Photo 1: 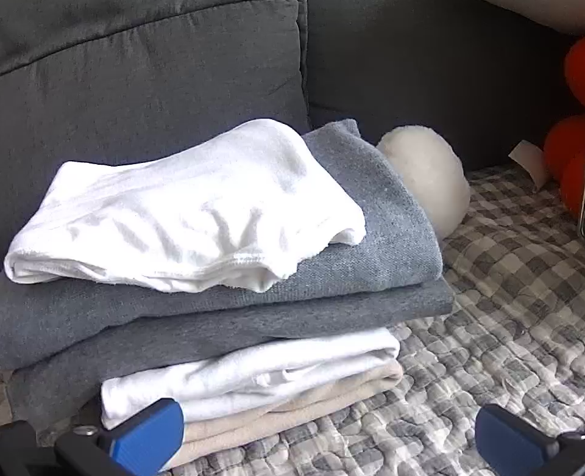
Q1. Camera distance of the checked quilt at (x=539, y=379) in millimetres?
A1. roughly 270mm

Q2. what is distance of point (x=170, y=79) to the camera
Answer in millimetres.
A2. roughly 432mm

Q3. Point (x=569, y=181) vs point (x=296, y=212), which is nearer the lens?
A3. point (x=296, y=212)

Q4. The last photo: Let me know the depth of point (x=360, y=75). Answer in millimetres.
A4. roughly 516mm

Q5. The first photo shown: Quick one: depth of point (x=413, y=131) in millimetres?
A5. roughly 400mm

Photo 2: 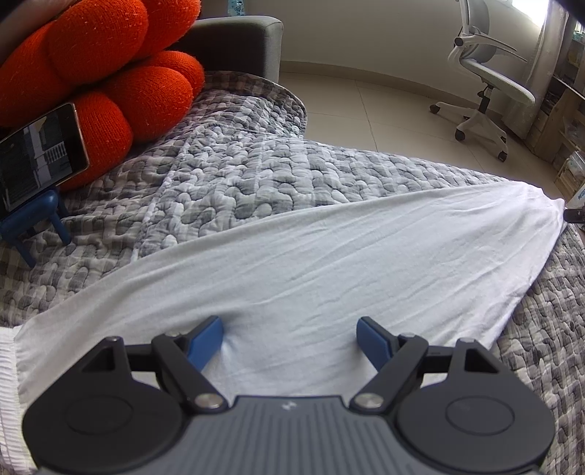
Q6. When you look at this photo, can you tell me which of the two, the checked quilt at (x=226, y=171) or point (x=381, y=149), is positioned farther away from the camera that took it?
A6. point (x=381, y=149)

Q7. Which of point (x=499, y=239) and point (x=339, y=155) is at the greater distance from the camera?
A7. point (x=339, y=155)

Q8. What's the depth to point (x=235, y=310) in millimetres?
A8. roughly 162mm

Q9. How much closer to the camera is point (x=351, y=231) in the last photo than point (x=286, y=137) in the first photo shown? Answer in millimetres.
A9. 94mm

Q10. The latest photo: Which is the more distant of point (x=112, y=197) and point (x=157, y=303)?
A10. point (x=112, y=197)

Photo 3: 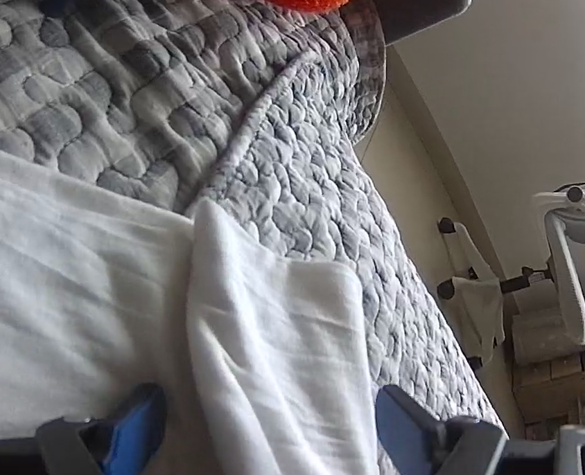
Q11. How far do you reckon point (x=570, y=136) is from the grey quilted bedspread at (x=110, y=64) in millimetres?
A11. roughly 2198mm

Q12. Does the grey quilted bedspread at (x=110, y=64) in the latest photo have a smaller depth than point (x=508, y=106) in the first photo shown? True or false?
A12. true

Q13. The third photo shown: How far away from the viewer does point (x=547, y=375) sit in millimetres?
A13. roughly 2252mm

